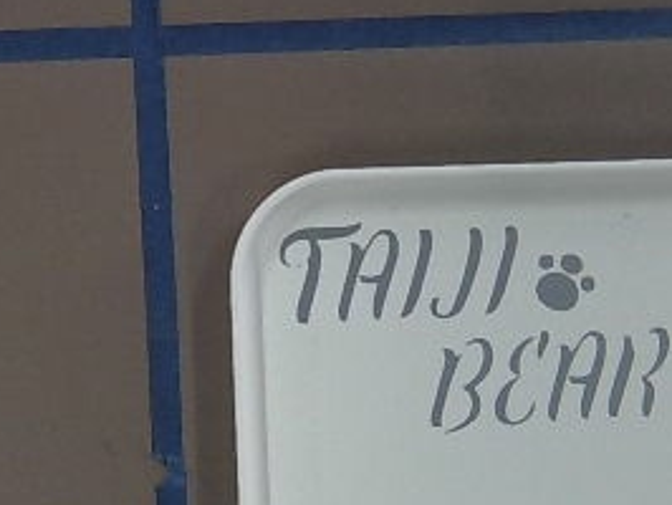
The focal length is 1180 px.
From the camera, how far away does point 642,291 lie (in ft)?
1.31

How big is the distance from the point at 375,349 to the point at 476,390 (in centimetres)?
3.6

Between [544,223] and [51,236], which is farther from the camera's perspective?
[544,223]

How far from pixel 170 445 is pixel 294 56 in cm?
13.1

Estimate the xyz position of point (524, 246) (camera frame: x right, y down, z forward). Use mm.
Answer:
(61, -2, 392)

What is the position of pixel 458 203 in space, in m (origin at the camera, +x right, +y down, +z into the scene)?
(0.039, -0.016, 0.387)

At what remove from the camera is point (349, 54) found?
383 mm

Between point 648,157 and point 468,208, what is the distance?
6.4cm

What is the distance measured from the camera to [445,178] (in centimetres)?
38.3

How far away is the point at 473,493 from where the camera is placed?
0.39 m

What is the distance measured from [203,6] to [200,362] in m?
0.11

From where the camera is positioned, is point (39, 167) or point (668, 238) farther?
point (668, 238)

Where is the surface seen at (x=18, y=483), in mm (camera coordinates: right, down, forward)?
(-100, 73, 360)

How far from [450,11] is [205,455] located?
0.16 meters

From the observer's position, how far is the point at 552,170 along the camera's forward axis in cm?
38.6

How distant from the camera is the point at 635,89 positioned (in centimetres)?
40.3

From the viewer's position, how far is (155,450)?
1.210 feet

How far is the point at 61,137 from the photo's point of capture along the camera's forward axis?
1.194 feet

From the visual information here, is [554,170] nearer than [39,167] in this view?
No

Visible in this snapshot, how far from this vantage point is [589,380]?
397 millimetres

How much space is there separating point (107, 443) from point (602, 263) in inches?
6.76
